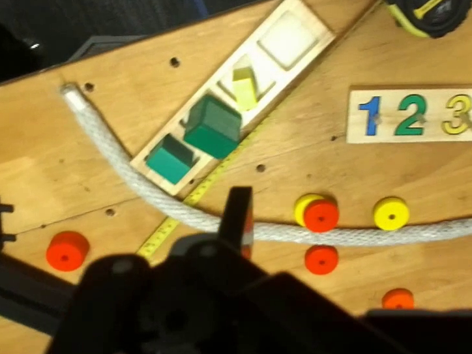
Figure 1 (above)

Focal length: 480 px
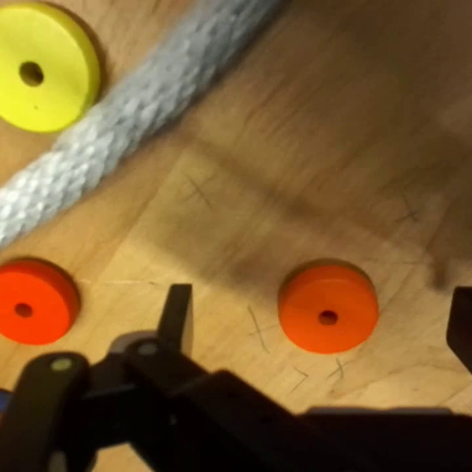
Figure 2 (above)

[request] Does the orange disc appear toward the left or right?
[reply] right
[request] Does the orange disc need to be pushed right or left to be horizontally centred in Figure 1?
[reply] right
